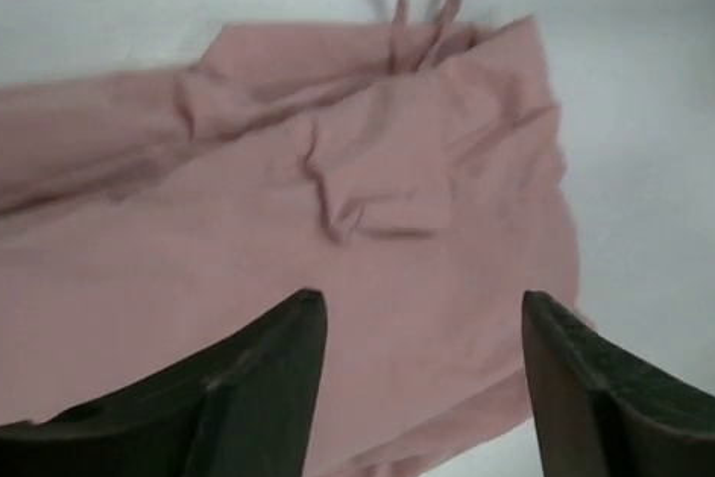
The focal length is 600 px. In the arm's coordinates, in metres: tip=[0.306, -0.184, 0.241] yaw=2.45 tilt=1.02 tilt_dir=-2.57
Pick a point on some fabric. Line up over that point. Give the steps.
Fabric: pixel (374, 166)
Going straight down, the gripper lands at: (267, 286)
Gap right in the picture ≈ 0.046 m
Gap up in the picture ≈ 0.065 m
Picture right, in the arm's axes = (cos(yaw), sin(yaw)) = (cos(2.45), sin(2.45)) = (-0.770, 0.638)
Picture up, in the arm's axes = (-sin(yaw), cos(yaw)) = (-0.638, -0.770)
Move = gap right * picture right + gap up * picture up = 0.046 * (-0.770, 0.638) + 0.065 * (-0.638, -0.770) = (-0.077, -0.021) m
New position = tip + move = (0.306, -0.184) + (-0.077, -0.021) = (0.229, -0.205) m
Distance to move = sqrt((-0.077)^2 + (-0.021)^2) = 0.080 m
Already lined up (within 0.02 m)? 0.080 >= 0.02, so no
